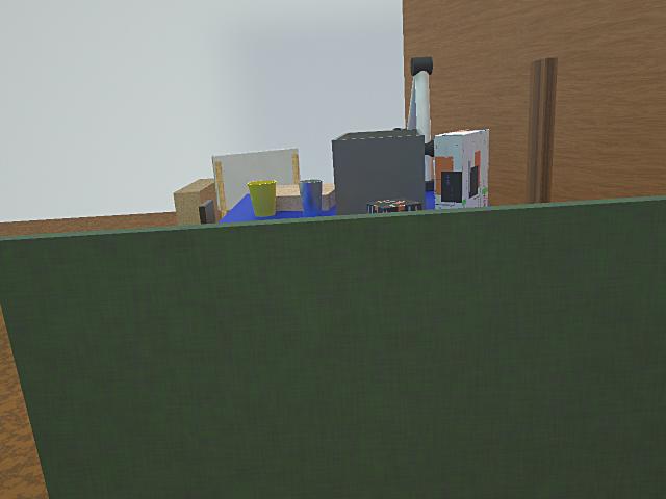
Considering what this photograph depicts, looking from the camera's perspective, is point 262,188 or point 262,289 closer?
point 262,289

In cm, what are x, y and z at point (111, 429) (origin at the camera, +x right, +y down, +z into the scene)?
(-24.2, 19.8, 56.3)

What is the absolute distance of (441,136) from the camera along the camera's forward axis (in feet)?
3.52

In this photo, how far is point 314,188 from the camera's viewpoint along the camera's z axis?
1.36 meters

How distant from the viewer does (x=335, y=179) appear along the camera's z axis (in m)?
1.15

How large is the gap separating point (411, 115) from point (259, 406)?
1.47 metres

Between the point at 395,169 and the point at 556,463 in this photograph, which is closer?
the point at 556,463

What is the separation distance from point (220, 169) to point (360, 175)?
1.38 metres

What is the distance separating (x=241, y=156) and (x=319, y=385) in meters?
2.00

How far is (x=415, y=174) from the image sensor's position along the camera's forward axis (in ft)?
3.68

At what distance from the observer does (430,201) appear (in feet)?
5.07

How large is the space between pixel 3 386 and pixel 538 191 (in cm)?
247.4

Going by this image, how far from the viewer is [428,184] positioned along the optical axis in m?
1.70

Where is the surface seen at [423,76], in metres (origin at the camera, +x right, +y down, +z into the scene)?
(0.287, -0.553, 1.643)

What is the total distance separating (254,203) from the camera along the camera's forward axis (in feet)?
4.81

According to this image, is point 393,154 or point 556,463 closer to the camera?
point 556,463

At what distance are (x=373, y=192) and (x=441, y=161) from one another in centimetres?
16.3

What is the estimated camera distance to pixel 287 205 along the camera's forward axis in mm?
1526

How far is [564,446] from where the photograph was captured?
22.43 inches

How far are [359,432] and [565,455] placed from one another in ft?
0.76

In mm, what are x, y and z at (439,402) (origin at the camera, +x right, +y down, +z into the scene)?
(115, 166, 555)

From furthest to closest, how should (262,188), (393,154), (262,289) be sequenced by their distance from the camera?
(262,188) > (393,154) > (262,289)

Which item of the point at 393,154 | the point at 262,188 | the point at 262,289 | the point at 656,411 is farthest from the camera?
the point at 262,188
